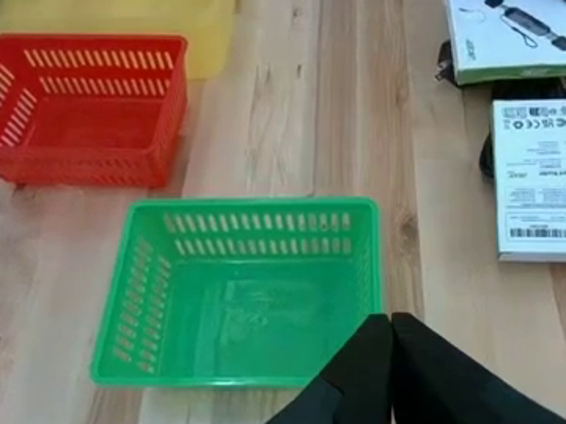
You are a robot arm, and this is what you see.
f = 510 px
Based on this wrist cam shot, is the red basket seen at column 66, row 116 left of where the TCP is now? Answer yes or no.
yes

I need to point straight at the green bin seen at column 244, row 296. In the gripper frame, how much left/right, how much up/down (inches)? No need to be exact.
left: 3 in, then down: 4 in

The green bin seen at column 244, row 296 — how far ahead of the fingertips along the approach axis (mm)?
about 212 mm

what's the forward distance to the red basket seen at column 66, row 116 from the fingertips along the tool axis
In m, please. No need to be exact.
about 0.33 m

